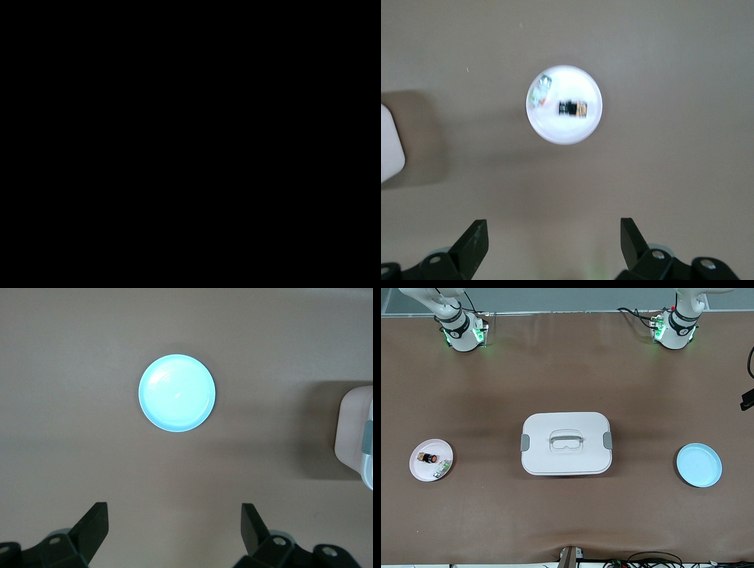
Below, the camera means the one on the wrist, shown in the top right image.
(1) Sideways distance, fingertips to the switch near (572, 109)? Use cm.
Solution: 2.5 cm right.
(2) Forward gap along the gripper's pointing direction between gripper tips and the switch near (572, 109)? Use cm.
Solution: 39.9 cm.
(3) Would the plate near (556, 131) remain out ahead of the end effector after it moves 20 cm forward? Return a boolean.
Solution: True
